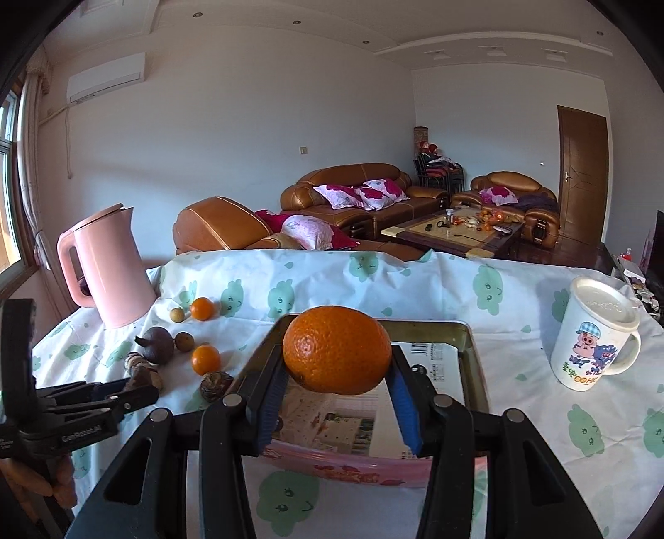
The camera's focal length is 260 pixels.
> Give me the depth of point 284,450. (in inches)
5.5 inches
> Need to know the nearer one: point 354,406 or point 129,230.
Point 354,406
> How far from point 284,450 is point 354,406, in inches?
3.5 inches
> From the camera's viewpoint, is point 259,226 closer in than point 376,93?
Yes
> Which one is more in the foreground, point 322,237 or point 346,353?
Point 346,353
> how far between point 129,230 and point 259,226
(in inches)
36.4 inches
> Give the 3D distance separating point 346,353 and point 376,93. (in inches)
168.5 inches
